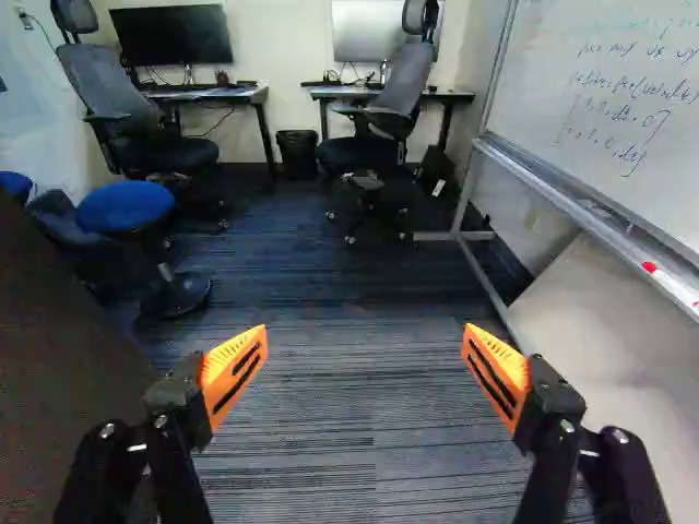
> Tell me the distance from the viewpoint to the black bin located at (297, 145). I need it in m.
2.38
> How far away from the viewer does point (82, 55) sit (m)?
1.31
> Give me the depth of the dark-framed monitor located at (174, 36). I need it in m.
1.88
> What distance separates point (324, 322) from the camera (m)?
1.24
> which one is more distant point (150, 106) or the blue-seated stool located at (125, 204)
point (150, 106)
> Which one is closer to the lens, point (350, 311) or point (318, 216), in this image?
point (350, 311)
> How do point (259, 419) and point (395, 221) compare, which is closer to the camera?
point (259, 419)
